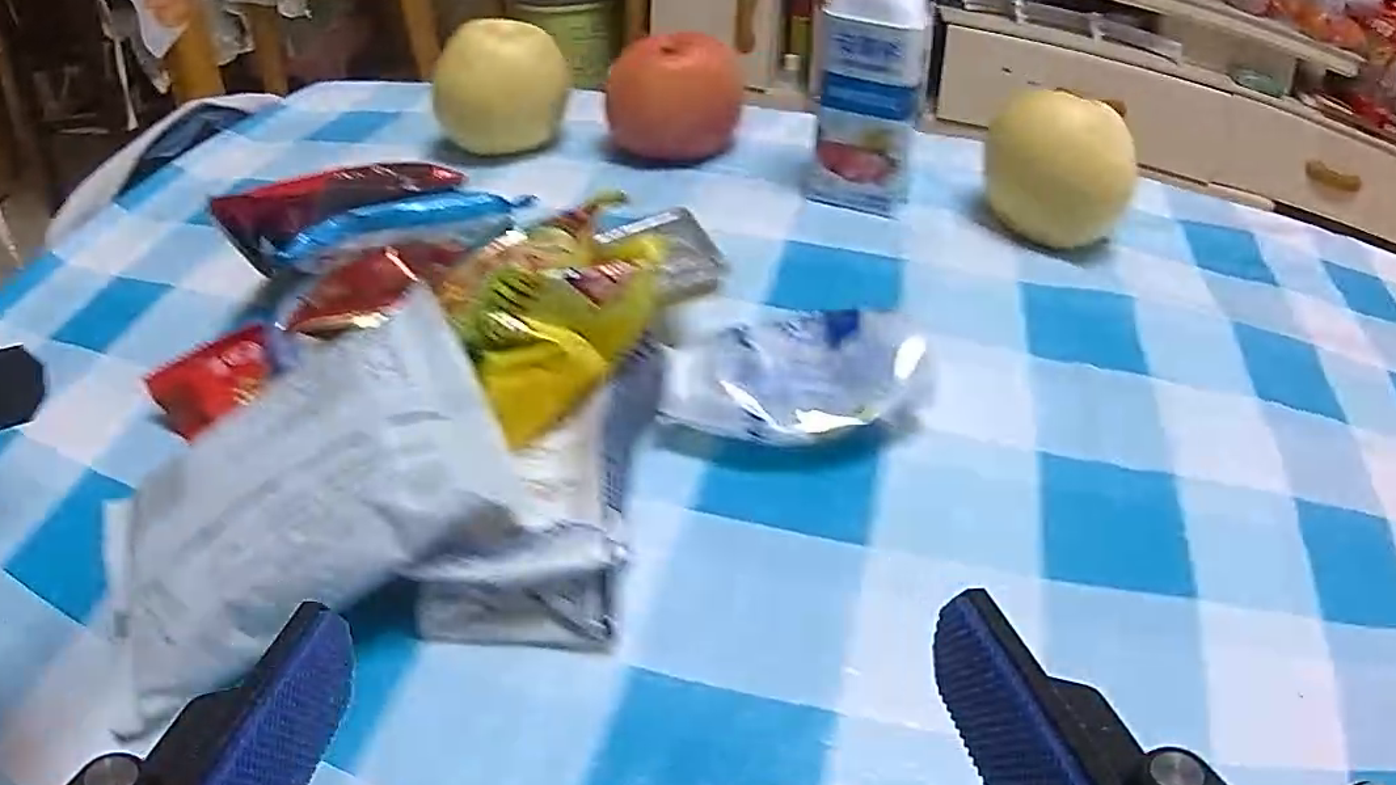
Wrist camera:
1. What horizontal direction, left or right, takes the small red snack wrapper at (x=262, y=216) to the red apple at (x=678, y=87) in this picture?
A) left
B) right
B
2. Does the red apple stay within the width that fits between gripper fingers opened to 0.05 m?
A) No
B) Yes
A
3. To get the small red snack wrapper over to the yogurt bottle, would it have to go right or left in the image?
A) right
B) left
A
4. Toward the small red snack wrapper, does the yogurt bottle need to move up or down in the image?
A) down
B) up
A
5. with the red apple as reference, is the small red snack wrapper up or down in the image
A) up
B) down
B
